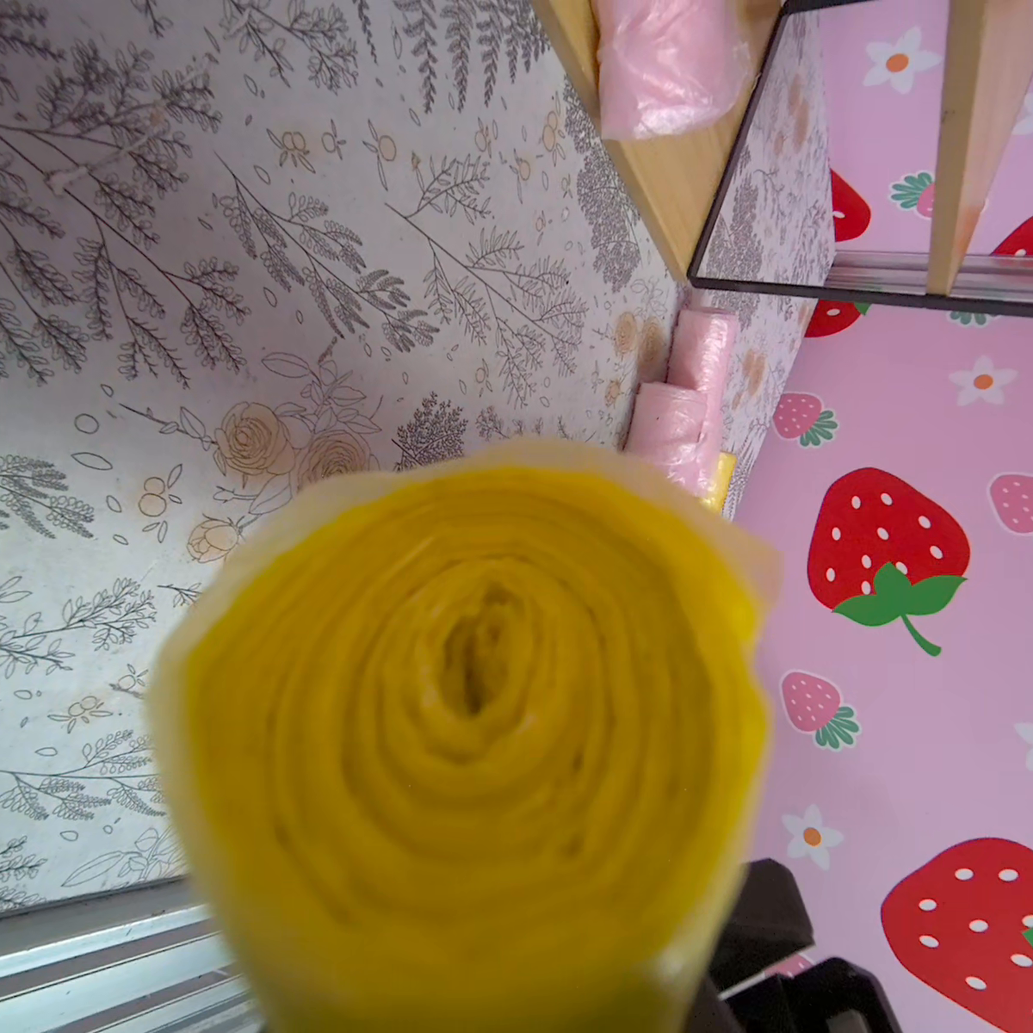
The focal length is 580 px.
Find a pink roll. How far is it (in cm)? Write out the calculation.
Location: (670, 411)
Opposite edges: (629, 426), (699, 442)
Size in the image = sqrt((699 - 629)^2 + (442 - 426)^2) = 72 px
True size ≈ 5.2 cm
Depth = focal length * true size / size in the image = 580 * 5.2 / 72 = 41.9 cm
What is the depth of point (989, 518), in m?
0.64
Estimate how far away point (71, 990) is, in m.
0.23
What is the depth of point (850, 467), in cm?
72.1
